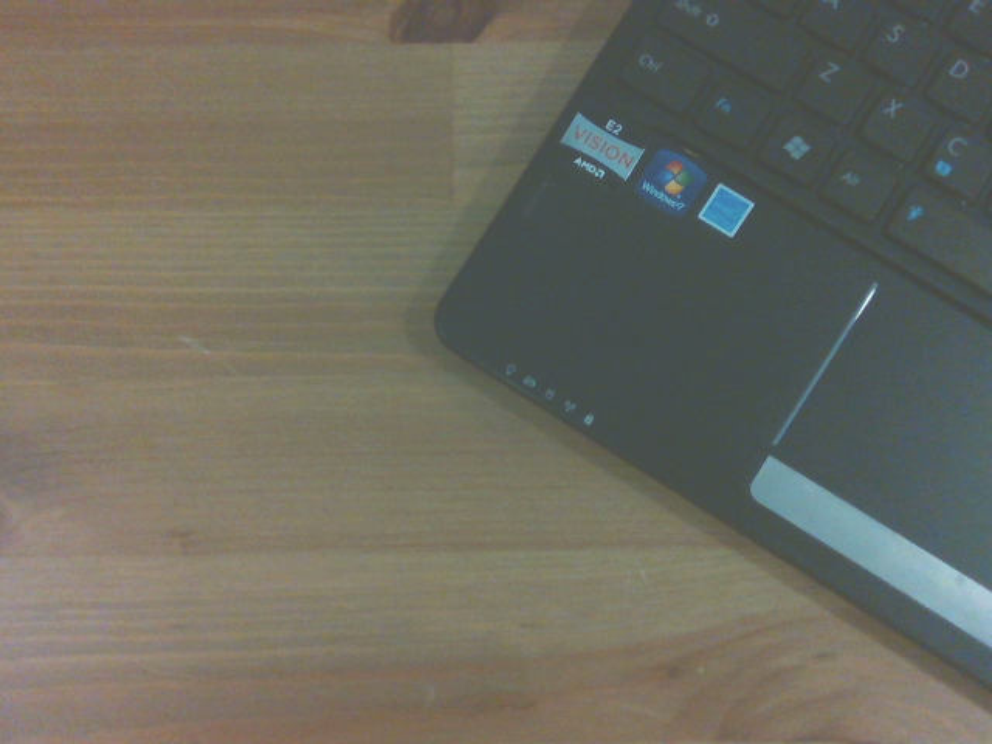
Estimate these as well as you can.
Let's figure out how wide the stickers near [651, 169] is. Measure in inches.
0.6 in
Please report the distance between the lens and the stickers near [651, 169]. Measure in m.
0.237 m
